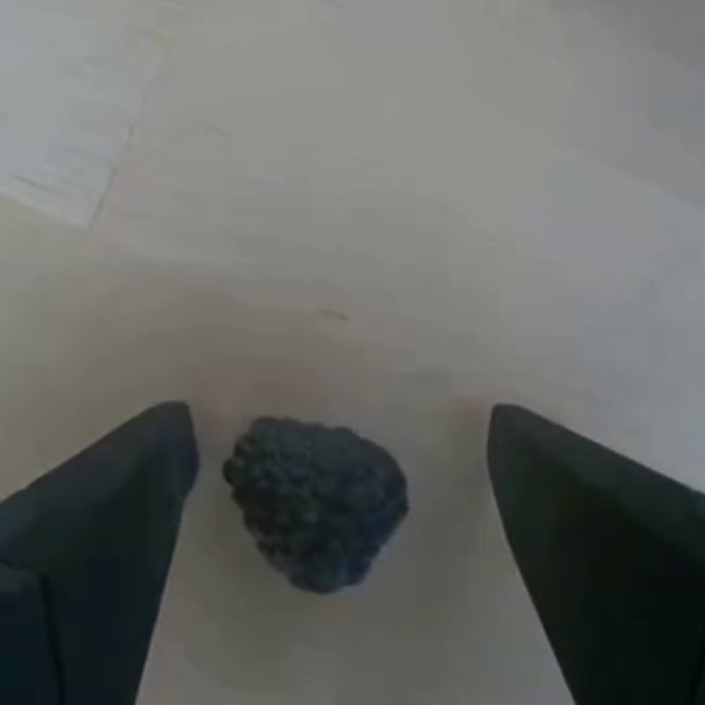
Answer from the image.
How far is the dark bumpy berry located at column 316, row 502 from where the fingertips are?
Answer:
The gap from the gripper tips to the dark bumpy berry located at column 316, row 502 is around 0.5 inches.
